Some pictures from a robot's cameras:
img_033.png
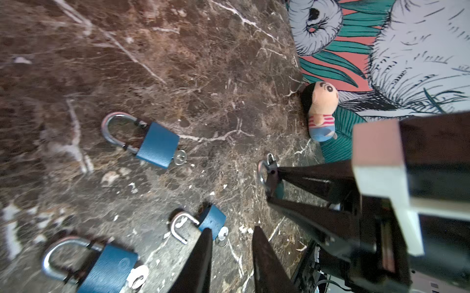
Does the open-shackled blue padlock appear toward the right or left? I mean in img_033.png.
left
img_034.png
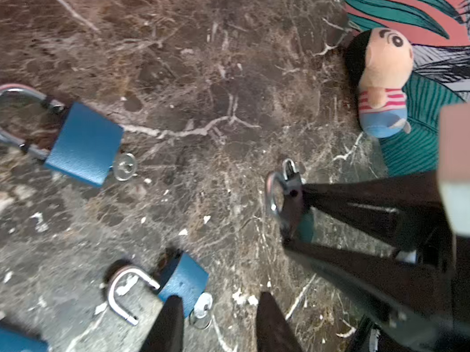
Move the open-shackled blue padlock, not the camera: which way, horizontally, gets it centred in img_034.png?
right
